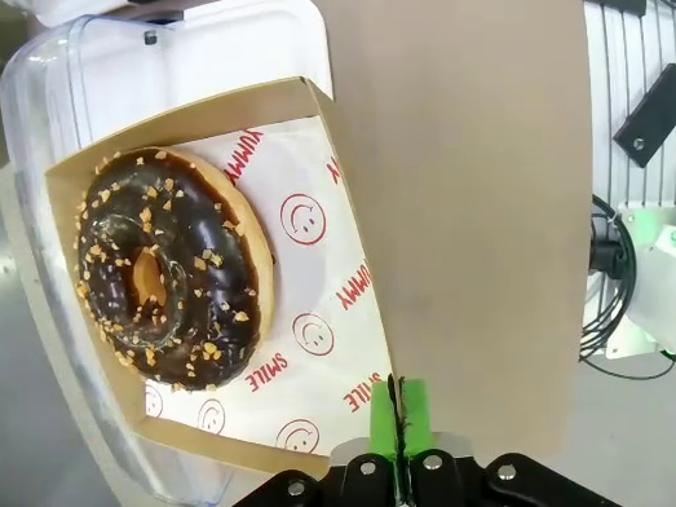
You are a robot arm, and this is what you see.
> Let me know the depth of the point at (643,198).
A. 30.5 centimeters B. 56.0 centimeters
B.
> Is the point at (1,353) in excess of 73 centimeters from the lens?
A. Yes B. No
A.
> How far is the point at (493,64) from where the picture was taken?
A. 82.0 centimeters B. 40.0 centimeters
B.
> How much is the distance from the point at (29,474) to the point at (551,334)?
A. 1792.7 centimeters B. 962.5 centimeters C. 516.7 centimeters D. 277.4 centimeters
D.
